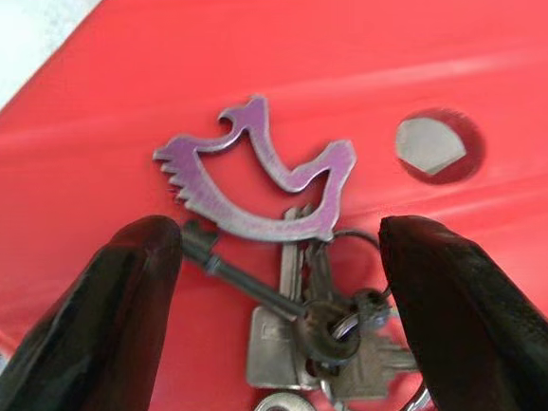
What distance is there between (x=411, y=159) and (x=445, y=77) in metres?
0.033

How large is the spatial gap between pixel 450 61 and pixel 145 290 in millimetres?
128

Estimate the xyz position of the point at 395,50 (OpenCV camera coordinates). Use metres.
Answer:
(0.043, -0.055, 0.135)

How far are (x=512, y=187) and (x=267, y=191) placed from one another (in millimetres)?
83

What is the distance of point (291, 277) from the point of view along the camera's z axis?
0.110 m

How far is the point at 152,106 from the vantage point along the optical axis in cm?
12.3

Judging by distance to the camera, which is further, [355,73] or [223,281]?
[355,73]

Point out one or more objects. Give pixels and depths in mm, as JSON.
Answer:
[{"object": "purple bird-shaped metal charm", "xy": [257, 179], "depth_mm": 119}, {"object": "keys", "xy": [314, 323], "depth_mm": 103}]

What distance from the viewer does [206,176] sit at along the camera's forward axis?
0.114m

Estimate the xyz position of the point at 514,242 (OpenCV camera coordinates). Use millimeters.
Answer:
(79, 12, 126)

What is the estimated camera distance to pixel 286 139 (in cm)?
12.4

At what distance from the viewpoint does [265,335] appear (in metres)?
0.107

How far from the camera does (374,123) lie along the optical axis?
0.425ft

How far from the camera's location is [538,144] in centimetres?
13.0

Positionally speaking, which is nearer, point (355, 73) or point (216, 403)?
point (216, 403)

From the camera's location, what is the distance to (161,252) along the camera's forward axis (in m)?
0.078

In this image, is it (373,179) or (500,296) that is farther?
(373,179)

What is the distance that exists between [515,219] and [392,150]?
46 millimetres
